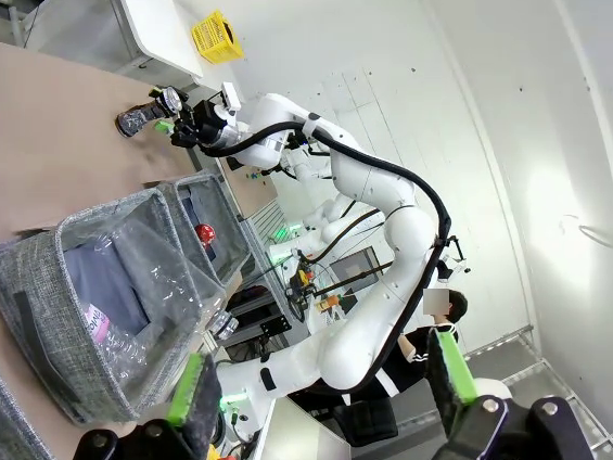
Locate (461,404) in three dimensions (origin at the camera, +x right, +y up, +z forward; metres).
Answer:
(0.042, -0.046, 0.092)

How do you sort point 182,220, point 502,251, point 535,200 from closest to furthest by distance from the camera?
1. point 182,220
2. point 535,200
3. point 502,251

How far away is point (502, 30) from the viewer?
2142 millimetres

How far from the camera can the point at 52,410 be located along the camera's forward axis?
32.6 cm

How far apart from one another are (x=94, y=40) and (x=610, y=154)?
270.9 cm

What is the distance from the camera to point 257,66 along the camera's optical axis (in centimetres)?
325.1

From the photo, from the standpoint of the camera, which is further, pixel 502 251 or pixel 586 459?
pixel 502 251

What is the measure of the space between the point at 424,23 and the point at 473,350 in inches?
127.53

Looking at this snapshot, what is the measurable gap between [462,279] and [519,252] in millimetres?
619

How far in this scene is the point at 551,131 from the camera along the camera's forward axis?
7.083 ft

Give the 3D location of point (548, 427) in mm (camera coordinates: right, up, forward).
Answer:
(60, -48, 75)

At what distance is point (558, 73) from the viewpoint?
181.8 cm

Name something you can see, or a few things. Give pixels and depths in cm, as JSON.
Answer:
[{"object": "dark can", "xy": [138, 119], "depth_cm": 71.4}]

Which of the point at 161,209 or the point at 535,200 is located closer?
the point at 161,209

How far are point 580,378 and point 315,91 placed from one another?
11.543 feet

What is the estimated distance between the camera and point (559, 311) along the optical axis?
114.45 inches

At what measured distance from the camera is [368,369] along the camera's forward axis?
815 millimetres

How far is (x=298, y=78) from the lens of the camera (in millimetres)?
3295
